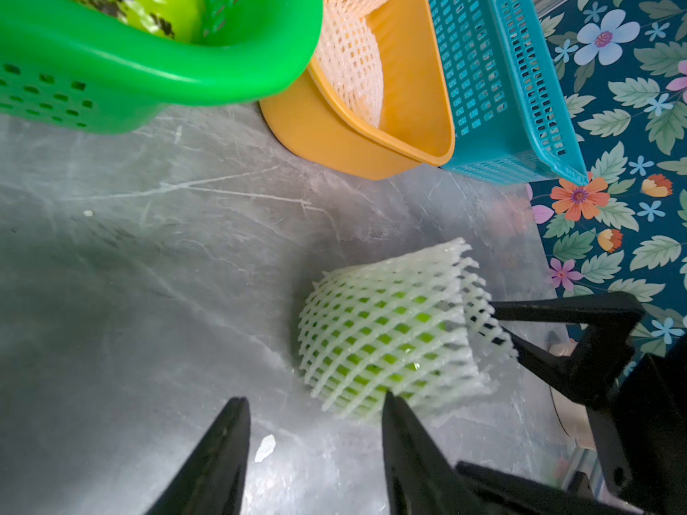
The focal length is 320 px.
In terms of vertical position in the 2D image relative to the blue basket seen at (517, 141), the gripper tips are further down.
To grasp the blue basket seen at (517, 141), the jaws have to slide right.
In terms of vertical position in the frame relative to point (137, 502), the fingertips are further up.
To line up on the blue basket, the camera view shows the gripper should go up.
